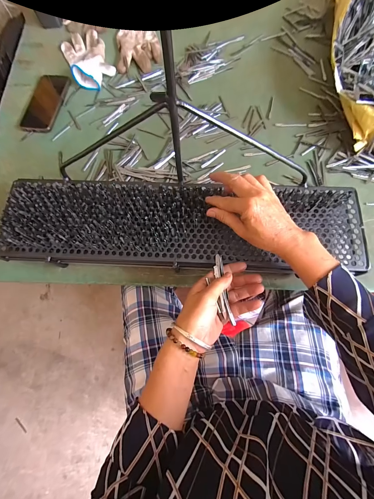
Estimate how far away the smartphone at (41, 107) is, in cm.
54.1
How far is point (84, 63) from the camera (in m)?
0.540
